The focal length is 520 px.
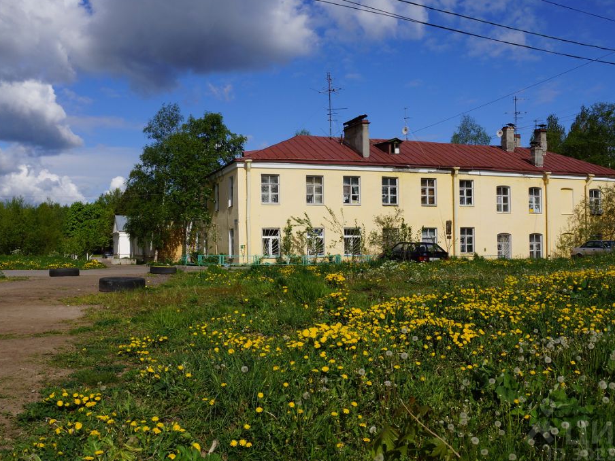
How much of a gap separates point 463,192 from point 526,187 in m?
5.10

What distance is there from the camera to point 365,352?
197 inches

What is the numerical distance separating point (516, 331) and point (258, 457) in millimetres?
3541

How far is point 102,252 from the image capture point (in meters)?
75.6

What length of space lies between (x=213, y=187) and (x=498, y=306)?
101ft

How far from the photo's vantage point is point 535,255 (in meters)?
36.5

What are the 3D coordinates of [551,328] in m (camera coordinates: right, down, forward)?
(2.98, 1.19, 6.27)

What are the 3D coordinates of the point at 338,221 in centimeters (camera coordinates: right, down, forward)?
(191, -56, 3173)

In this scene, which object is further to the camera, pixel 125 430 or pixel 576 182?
pixel 576 182

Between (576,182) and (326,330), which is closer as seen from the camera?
(326,330)

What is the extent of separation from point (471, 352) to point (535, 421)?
166 centimetres

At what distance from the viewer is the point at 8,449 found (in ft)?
12.5

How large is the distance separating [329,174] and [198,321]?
23954 mm

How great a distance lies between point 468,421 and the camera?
3905mm

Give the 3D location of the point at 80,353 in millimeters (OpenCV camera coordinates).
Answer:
(-2843, 1550, 6687)

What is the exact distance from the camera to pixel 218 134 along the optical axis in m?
48.0

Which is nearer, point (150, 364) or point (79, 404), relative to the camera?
point (79, 404)

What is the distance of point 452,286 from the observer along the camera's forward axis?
450 inches

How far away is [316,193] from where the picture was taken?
31.5 m

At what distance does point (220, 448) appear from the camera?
3.69 meters

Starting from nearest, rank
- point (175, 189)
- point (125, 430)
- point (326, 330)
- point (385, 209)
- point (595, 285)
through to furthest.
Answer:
1. point (125, 430)
2. point (326, 330)
3. point (595, 285)
4. point (385, 209)
5. point (175, 189)

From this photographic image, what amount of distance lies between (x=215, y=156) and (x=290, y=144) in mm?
13400

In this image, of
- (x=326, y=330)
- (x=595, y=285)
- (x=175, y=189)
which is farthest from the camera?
(x=175, y=189)
